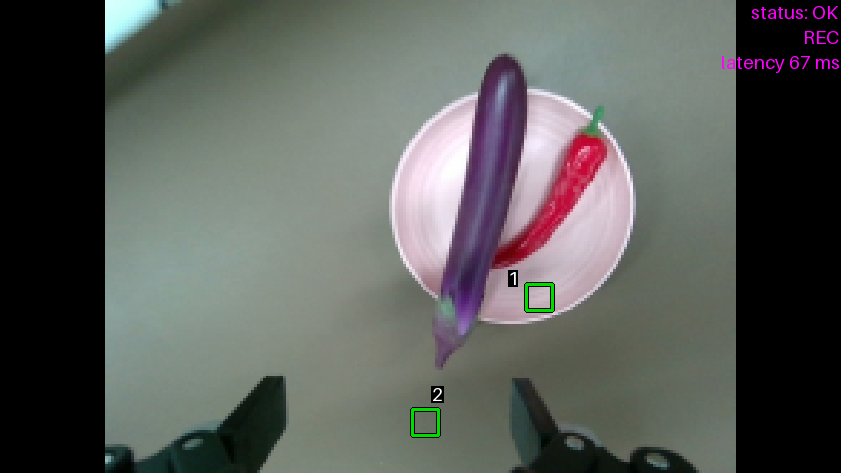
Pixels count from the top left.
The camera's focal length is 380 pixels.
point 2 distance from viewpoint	16.1 in
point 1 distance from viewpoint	13.4 in
